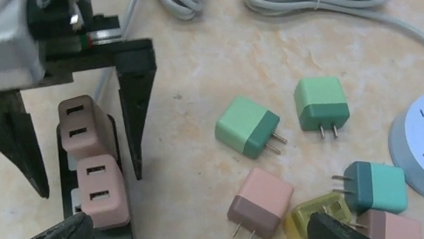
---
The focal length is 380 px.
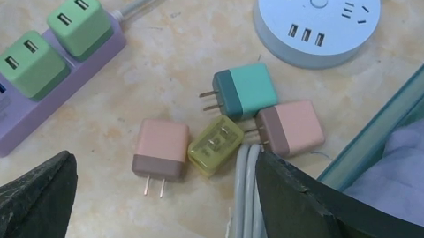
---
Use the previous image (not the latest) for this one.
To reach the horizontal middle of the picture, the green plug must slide left.
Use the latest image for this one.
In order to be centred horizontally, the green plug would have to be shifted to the right.
